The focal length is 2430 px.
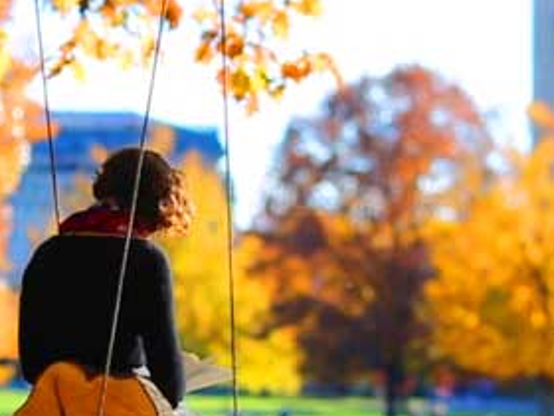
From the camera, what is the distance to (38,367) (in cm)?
781

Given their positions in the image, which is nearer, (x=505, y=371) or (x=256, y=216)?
(x=505, y=371)

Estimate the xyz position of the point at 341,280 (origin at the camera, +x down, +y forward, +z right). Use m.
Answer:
(2.18, 73.62, 1.94)

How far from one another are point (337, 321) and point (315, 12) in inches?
2352

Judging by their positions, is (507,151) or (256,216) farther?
(256,216)

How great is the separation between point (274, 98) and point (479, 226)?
161 feet

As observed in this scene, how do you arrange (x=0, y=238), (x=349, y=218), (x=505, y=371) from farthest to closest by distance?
(x=349, y=218) → (x=505, y=371) → (x=0, y=238)

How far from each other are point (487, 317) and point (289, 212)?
15.5m

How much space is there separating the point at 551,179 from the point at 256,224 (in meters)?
15.0

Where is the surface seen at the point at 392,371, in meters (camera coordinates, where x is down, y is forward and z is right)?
(4.83, 71.99, 3.42)

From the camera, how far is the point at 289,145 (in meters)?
76.9

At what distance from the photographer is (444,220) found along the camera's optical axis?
68724mm

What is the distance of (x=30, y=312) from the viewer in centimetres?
780

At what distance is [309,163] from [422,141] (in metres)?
3.68

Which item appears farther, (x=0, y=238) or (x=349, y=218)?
(x=349, y=218)

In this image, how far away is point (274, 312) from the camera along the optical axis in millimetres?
74135

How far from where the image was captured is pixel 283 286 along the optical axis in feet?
245

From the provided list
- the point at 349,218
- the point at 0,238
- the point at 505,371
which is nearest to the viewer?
the point at 0,238

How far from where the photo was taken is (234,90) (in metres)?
13.1

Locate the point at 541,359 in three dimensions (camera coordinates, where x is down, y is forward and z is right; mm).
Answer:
(3786, 61052, 6597)

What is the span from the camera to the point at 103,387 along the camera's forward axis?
725 cm

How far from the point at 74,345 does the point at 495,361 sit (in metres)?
54.1

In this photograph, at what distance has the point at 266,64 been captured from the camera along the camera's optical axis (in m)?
13.2
